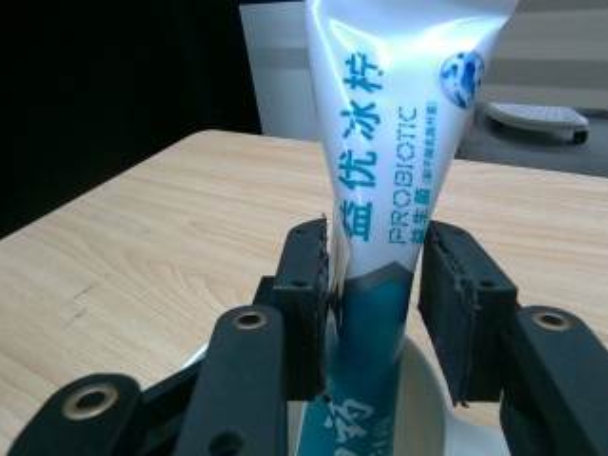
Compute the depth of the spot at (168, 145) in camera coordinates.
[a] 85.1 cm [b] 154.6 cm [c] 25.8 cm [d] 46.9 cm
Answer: [b]
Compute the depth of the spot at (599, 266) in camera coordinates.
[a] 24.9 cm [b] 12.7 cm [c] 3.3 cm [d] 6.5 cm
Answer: [a]
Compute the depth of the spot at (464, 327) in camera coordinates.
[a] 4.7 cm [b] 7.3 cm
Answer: [b]
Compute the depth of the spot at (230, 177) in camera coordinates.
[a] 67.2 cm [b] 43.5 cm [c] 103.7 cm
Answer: [b]
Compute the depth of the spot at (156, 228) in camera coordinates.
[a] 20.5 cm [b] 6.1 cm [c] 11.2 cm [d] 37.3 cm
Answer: [d]
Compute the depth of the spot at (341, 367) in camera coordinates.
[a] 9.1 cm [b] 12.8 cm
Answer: [a]
